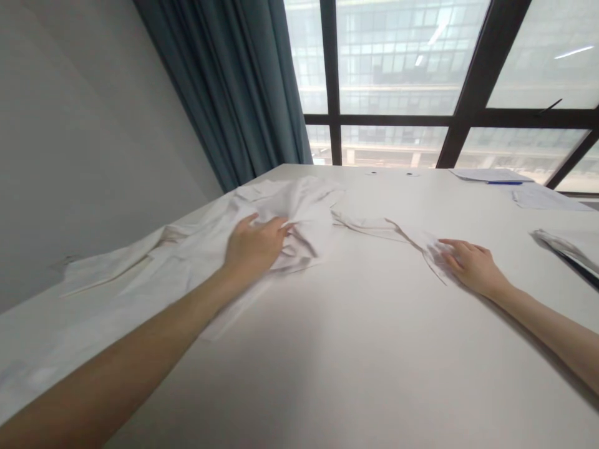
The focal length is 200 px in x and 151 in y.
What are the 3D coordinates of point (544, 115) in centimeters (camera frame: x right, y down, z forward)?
(143.5, -88.5, 80.9)

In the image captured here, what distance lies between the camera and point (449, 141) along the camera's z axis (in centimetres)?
107.4

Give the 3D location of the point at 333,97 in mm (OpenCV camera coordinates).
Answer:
(204, -1029, 1173)

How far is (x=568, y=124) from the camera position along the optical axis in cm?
77.3

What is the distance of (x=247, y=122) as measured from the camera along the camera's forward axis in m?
1.281

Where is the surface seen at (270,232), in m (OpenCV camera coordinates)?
(-0.037, 0.015, 0.292)

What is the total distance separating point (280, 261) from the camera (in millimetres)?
335

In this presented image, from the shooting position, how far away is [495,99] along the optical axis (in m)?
0.855

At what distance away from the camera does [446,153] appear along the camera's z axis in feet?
3.677

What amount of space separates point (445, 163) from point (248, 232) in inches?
58.92

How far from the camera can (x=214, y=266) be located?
33.6 cm

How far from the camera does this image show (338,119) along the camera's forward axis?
4.006ft

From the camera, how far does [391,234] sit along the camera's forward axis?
434 millimetres

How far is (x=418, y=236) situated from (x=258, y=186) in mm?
499

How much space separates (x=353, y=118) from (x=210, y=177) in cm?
108.8

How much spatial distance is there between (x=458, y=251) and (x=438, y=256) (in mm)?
54
